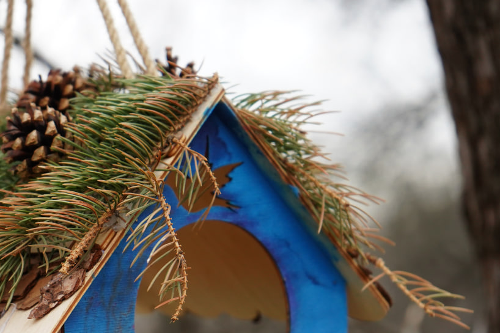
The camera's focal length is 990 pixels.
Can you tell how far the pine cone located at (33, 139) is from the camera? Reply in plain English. Relative to the camera, the pine cone located at (33, 139) sits at a depth of 52.8cm.
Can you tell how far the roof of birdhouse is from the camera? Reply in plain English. Relative to the camera, the roof of birdhouse sits at a depth of 49.1cm.
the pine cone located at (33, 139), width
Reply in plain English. In reality, the pine cone located at (33, 139) is 4.0cm wide.
